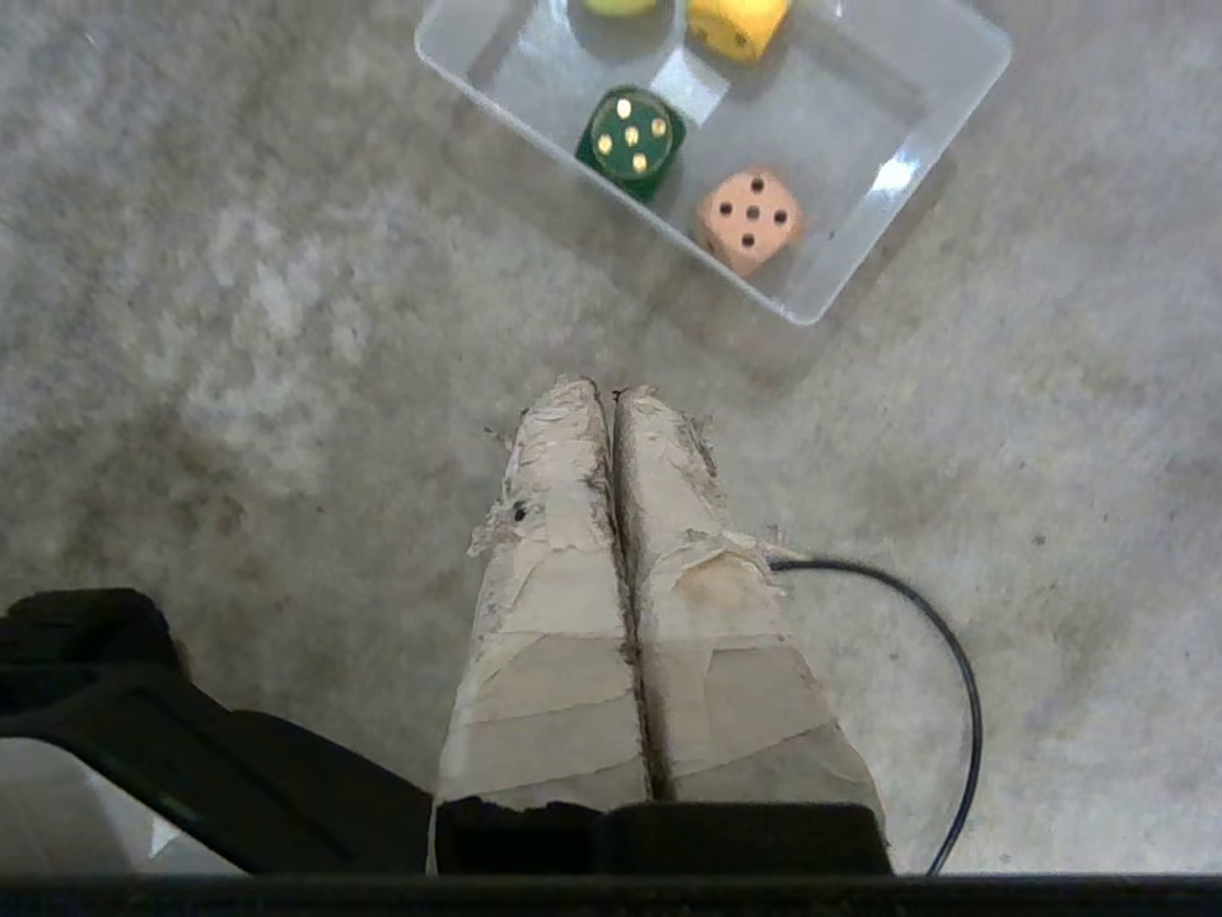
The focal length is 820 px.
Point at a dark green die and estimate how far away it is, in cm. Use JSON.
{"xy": [632, 138], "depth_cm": 45.2}
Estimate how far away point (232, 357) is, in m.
0.535
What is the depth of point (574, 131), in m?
0.503
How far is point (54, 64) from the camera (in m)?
0.521
